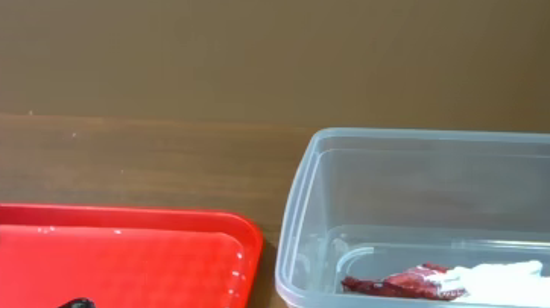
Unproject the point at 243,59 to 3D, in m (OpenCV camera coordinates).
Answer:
(-0.036, -0.117, 0.619)

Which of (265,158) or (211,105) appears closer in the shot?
(265,158)

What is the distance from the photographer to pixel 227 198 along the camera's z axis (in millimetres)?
495

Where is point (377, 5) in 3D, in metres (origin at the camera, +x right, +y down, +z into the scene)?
(0.118, -0.171, 0.552)

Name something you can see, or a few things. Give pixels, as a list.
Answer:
- tub (541, 251)

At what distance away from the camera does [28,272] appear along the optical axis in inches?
16.12

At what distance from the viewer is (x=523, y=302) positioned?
288mm

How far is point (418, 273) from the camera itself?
351 mm

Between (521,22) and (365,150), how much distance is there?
29.9cm

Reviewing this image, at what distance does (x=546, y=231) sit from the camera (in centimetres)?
38.7

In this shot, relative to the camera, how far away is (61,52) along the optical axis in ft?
2.194

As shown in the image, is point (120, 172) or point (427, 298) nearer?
point (427, 298)

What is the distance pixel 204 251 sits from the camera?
1.368 ft

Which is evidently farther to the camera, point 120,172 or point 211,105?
point 211,105

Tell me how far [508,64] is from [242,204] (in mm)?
346

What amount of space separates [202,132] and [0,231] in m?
0.248

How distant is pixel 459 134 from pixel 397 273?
4.60 inches

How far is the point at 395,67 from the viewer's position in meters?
0.579
